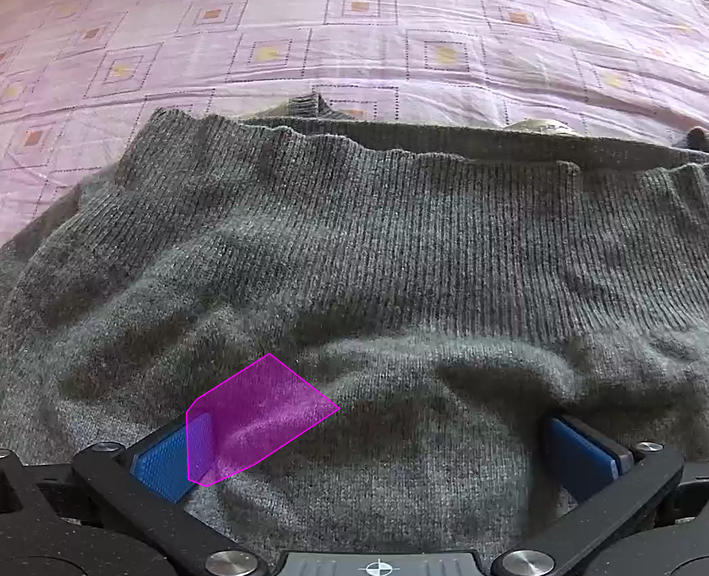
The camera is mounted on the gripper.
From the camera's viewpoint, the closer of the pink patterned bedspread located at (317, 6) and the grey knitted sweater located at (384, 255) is the grey knitted sweater.
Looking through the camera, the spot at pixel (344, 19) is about 0.219 meters away.
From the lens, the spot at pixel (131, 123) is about 0.198 meters away.
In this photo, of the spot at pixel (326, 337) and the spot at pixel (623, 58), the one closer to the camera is the spot at pixel (326, 337).
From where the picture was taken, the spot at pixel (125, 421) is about 0.132 meters away.
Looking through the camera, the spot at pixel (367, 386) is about 0.131 meters away.
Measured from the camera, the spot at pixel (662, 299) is 0.142 meters away.
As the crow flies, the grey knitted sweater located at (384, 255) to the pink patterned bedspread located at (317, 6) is 0.154 meters.
